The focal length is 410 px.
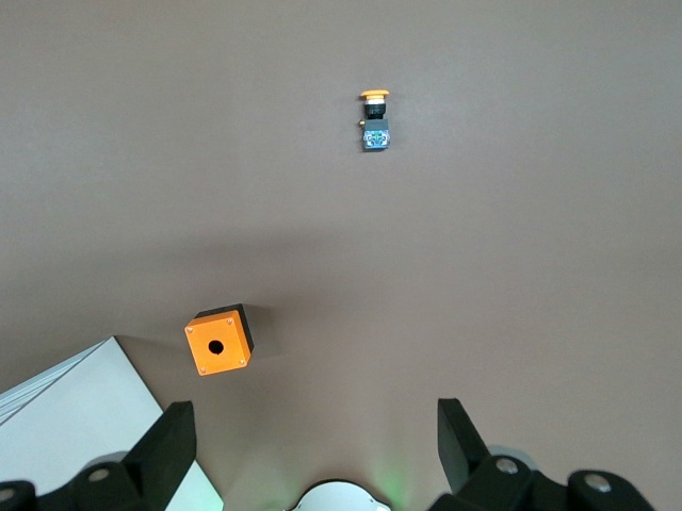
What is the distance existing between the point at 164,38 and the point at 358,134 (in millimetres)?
294

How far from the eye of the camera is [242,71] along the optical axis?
568mm

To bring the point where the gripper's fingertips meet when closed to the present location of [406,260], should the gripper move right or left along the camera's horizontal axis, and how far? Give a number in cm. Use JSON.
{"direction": "right", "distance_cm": 10.8}

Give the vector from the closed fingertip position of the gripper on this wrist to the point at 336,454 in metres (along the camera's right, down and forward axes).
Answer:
(-0.002, 0.282, 0.548)

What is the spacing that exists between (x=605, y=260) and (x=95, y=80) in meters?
0.800

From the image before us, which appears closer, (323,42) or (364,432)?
(323,42)

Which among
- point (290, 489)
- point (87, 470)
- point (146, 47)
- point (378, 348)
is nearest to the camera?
point (87, 470)

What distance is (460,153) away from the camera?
601 millimetres

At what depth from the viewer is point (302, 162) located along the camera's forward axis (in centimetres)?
59.8

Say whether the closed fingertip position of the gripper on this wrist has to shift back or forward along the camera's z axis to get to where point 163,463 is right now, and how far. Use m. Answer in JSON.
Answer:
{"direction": "back", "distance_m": 0.041}

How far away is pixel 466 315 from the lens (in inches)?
25.89

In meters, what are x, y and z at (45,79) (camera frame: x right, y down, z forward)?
(-0.412, -0.246, 0.564)

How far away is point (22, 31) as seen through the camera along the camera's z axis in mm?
550

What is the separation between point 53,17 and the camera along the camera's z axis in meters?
0.547

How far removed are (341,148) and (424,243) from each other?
0.619 ft

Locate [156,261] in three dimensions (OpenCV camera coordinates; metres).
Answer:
(-0.285, 0.006, 0.625)

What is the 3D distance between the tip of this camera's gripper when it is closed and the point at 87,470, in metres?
0.081

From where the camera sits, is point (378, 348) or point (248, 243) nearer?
point (248, 243)

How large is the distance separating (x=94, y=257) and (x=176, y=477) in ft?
1.945

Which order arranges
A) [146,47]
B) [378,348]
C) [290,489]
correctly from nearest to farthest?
1. [146,47]
2. [378,348]
3. [290,489]

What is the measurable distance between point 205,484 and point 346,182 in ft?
1.849

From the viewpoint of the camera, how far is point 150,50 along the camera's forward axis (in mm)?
559

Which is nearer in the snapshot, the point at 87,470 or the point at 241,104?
the point at 87,470

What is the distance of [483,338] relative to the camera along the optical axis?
0.667 meters

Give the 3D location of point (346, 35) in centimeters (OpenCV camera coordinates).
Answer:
(0.5, -30.4, 56.1)

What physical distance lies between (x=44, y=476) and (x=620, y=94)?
86.5 centimetres

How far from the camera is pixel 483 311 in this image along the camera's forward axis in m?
0.656
